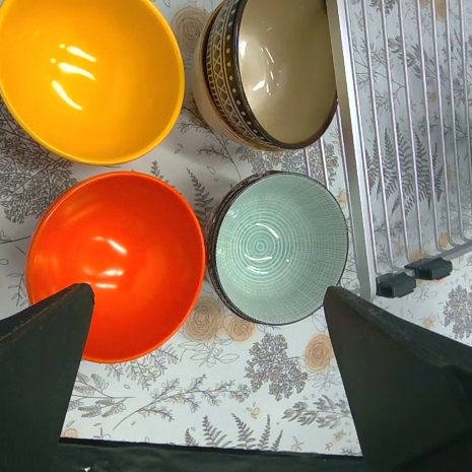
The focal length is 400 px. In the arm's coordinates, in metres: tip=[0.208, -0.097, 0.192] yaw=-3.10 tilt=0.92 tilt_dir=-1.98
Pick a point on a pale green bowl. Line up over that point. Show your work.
Pale green bowl: pixel (281, 246)
Spot straight below the gripper: (112, 261)
Offset right in the picture: about 0.133 m
Offset up in the picture: about 0.006 m
Picture right, in the arm's axes = (cos(yaw), sin(yaw)) = (cos(-3.10), sin(-3.10)) = (-0.999, -0.042)
Picture up, in the arm's axes = (-sin(yaw), cos(yaw)) = (0.042, -0.999)
Move = offset right * picture right + offset up * picture up = 0.133 * (-0.999, -0.042) + 0.006 * (0.042, -0.999) = (-0.133, -0.012) m
Target = tip + move = (0.208, -0.097) + (-0.133, -0.012) = (0.075, -0.109) m
Distance to move = sqrt((-0.133)^2 + (-0.012)^2) = 0.134 m
Lined up to begin with (within 0.02 m)? 0.134 >= 0.02, so no
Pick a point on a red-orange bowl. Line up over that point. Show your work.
Red-orange bowl: pixel (123, 233)
Spot straight below the gripper: (112, 261)
Offset right in the picture: about 0.006 m
Offset up in the picture: about 0.018 m
Picture right, in the arm's axes = (cos(yaw), sin(yaw)) = (cos(-3.10), sin(-3.10)) = (-0.999, -0.042)
Picture up, in the arm's axes = (-sin(yaw), cos(yaw)) = (0.042, -0.999)
Move = offset right * picture right + offset up * picture up = 0.006 * (-0.999, -0.042) + 0.018 * (0.042, -0.999) = (-0.005, -0.018) m
Target = tip + move = (0.208, -0.097) + (-0.005, -0.018) = (0.203, -0.115) m
Distance to move = sqrt((-0.005)^2 + (-0.018)^2) = 0.019 m
Lined up to begin with (within 0.02 m)? 0.019 < 0.02, so yes
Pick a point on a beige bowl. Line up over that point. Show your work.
Beige bowl: pixel (270, 66)
Spot straight below the gripper: (112, 261)
Offset right in the picture: about 0.121 m
Offset up in the picture: about 0.144 m
Picture right, in the arm's axes = (cos(yaw), sin(yaw)) = (cos(-3.10), sin(-3.10)) = (-0.999, -0.042)
Picture up, in the arm's axes = (-sin(yaw), cos(yaw)) = (0.042, -0.999)
Move = offset right * picture right + offset up * picture up = 0.121 * (-0.999, -0.042) + 0.144 * (0.042, -0.999) = (-0.115, -0.149) m
Target = tip + move = (0.208, -0.097) + (-0.115, -0.149) = (0.093, -0.246) m
Distance to move = sqrt((-0.115)^2 + (-0.149)^2) = 0.188 m
Lined up to begin with (within 0.02 m)? 0.188 >= 0.02, so no
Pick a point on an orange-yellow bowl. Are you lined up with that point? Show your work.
Orange-yellow bowl: pixel (89, 75)
Spot straight below the gripper: (112, 261)
Offset right in the picture: about -0.010 m
Offset up in the picture: about 0.122 m
Picture right, in the arm's axes = (cos(yaw), sin(yaw)) = (cos(-3.10), sin(-3.10)) = (-0.999, -0.042)
Picture up, in the arm's axes = (-sin(yaw), cos(yaw)) = (0.042, -0.999)
Move = offset right * picture right + offset up * picture up = -0.010 * (-0.999, -0.042) + 0.122 * (0.042, -0.999) = (0.015, -0.121) m
Target = tip + move = (0.208, -0.097) + (0.015, -0.121) = (0.223, -0.218) m
Distance to move = sqrt(0.015^2 + (-0.121)^2) = 0.122 m
Lined up (within 0.02 m)? 0.122 >= 0.02, so no
